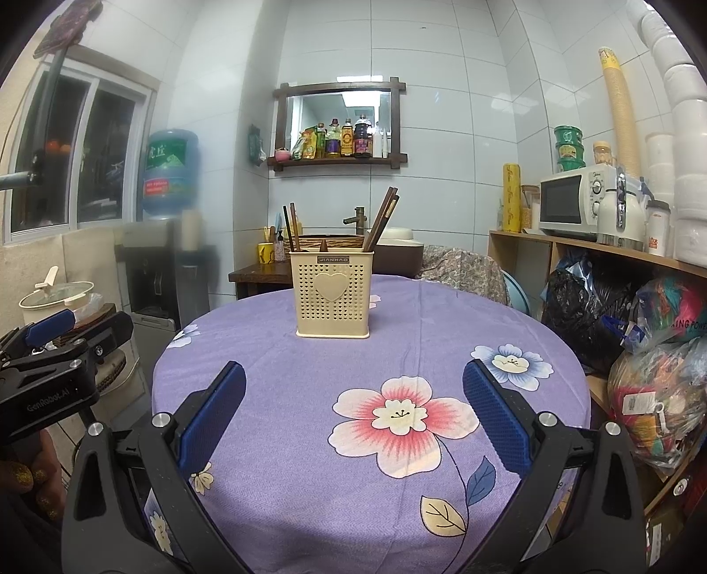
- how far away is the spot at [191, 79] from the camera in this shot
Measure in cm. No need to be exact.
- 97 cm
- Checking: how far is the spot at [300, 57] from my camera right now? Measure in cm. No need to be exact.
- 127 cm
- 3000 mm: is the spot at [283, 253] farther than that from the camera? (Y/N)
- N
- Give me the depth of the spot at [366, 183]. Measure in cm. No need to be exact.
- 143 cm
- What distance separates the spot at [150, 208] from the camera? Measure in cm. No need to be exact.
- 91 cm
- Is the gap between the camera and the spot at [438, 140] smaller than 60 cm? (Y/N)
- N
